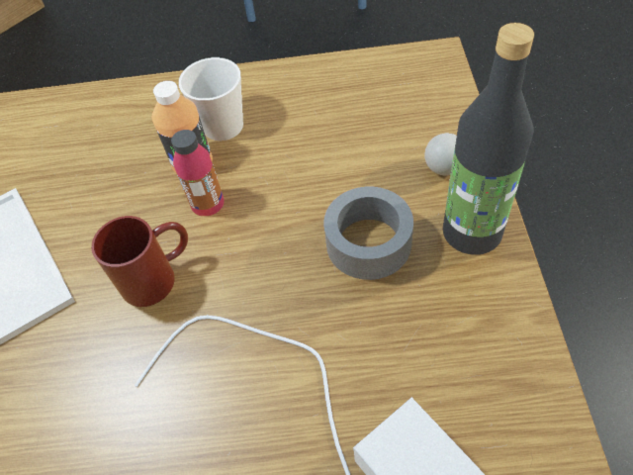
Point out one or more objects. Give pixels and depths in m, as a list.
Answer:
- mug (146,269): 0.709 m
- bottle (491,150): 0.613 m

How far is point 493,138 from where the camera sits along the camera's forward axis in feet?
1.99

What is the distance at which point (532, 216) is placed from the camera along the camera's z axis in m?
1.54

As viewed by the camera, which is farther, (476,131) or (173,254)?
(173,254)

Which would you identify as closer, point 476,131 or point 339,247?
point 476,131

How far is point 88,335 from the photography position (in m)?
0.74

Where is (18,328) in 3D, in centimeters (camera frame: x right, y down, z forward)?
(-36.4, 11.0, 74.7)

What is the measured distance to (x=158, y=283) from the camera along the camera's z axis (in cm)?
74.1

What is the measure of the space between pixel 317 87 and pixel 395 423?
1.828 ft

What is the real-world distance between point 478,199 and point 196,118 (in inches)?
15.12

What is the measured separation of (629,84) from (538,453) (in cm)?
149.2

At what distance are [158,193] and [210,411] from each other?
0.33 meters

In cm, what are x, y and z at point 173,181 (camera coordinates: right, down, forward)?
(-20.5, -8.0, 87.6)

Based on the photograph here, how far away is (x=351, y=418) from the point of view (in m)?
0.66

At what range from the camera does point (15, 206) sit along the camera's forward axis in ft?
2.85

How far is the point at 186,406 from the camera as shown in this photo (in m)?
0.68

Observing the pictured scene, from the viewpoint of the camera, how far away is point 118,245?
29.63 inches

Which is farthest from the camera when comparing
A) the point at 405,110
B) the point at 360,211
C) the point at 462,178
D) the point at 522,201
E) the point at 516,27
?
the point at 522,201
